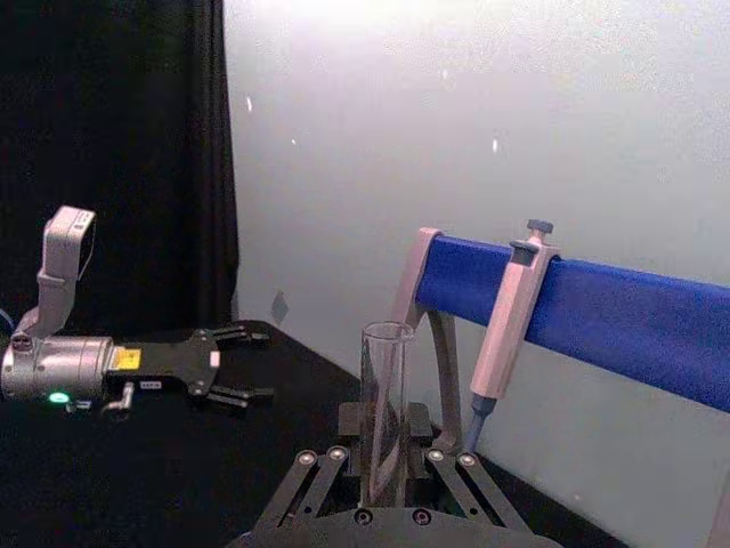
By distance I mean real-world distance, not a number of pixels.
distance from point (480, 345) to point (349, 263) is roughly 267 millimetres
The extra depth of point (480, 345) over point (576, 282) is 214 millimetres.
For point (270, 259) versus point (349, 263), the deeper object is point (270, 259).
Point (202, 19) has a depth from the camera of 953 millimetres.
The distance separating point (284, 122) and point (309, 163) is roughly 116 millimetres.
In camera coordinates, point (309, 163) has a depth of 781 millimetres.
From the viewpoint of this photo, point (284, 122) is 832 millimetres away.
